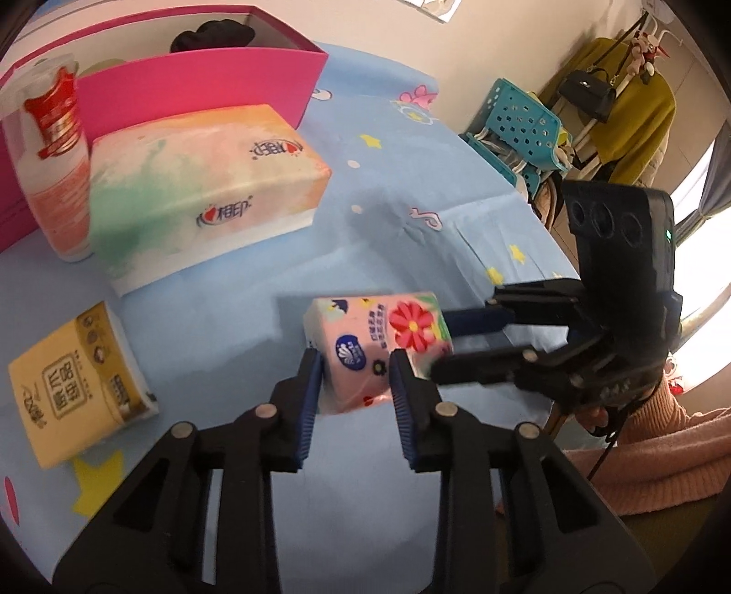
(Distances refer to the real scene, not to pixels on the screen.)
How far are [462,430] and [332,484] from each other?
3.17 inches

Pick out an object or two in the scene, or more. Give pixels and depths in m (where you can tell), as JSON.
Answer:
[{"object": "red flower", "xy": [412, 326], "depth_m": 0.139}, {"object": "open pink box", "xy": [206, 82], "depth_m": 0.117}, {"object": "blue tablecloth", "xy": [219, 329], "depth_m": 0.129}, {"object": "yellow tissue pack", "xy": [78, 379]}, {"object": "red-labelled bottle", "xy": [54, 151]}, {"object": "teal basket", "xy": [520, 124], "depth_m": 0.583}]

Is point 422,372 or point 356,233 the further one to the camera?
point 356,233

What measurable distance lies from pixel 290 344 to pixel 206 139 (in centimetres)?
11.6

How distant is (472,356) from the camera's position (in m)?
0.124

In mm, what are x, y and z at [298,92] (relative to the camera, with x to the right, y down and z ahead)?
(-42, -146, 170)

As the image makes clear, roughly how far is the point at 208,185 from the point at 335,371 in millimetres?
98

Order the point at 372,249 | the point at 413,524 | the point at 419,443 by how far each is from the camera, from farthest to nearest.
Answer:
the point at 372,249 → the point at 413,524 → the point at 419,443

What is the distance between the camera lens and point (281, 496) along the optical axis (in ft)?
0.326

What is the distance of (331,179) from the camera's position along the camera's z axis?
0.219m

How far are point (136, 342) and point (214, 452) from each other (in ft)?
0.281

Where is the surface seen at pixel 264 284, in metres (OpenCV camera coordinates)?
(-0.050, -0.002, 0.151)

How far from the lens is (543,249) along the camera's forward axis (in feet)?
1.053

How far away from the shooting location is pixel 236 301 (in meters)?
0.140

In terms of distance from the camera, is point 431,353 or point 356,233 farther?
point 356,233

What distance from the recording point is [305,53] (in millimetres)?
138

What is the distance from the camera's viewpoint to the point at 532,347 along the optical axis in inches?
4.57

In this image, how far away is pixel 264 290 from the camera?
0.491 feet
